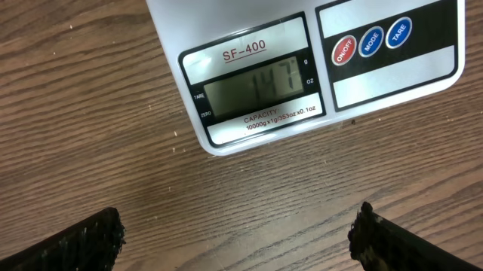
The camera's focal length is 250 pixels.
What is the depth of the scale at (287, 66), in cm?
13.6
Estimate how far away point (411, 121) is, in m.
0.154
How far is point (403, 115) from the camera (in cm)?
15.3
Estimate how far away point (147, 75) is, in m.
0.150
